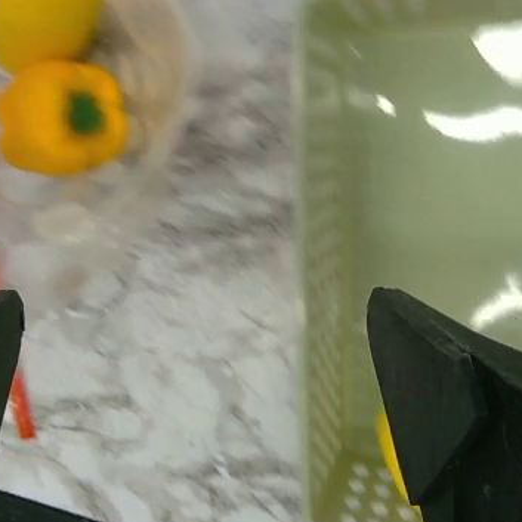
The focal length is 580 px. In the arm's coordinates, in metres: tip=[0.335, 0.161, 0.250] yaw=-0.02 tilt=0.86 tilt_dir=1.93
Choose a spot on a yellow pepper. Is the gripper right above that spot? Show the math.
Yellow pepper: pixel (62, 117)
Spot straight below the gripper: (353, 222)
Offset right in the picture ≈ -0.159 m
Offset up in the picture ≈ 0.065 m
Picture right, in the arm's axes = (cos(yaw), sin(yaw)) = (cos(-0.02), sin(-0.02)) = (1.000, -0.020)
Picture up, in the arm's axes = (-sin(yaw), cos(yaw)) = (0.020, 1.000)
Move = offset right * picture right + offset up * picture up = -0.159 * (1.000, -0.020) + 0.065 * (0.020, 1.000) = (-0.158, 0.068) m
New position = tip + move = (0.335, 0.161) + (-0.158, 0.068) = (0.177, 0.229) m
Distance to move = sqrt((-0.158)^2 + 0.068^2) = 0.172 m
Lined up (within 0.02 m)? 0.172 >= 0.02, so no
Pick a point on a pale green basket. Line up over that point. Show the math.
Pale green basket: pixel (377, 28)
Spot straight below the gripper: (353, 222)
Offset right in the picture ≈ 0.016 m
Offset up in the picture ≈ 0.111 m
Picture right, in the arm's axes = (cos(yaw), sin(yaw)) = (cos(-0.02), sin(-0.02)) = (1.000, -0.020)
Picture up, in the arm's axes = (-sin(yaw), cos(yaw)) = (0.020, 1.000)
Move = offset right * picture right + offset up * picture up = 0.016 * (1.000, -0.020) + 0.111 * (0.020, 1.000) = (0.018, 0.111) m
New position = tip + move = (0.335, 0.161) + (0.018, 0.111) = (0.353, 0.272) m
Distance to move = sqrt(0.018^2 + 0.111^2) = 0.112 m
Lined up already (within 0.02 m)? 0.112 >= 0.02, so no
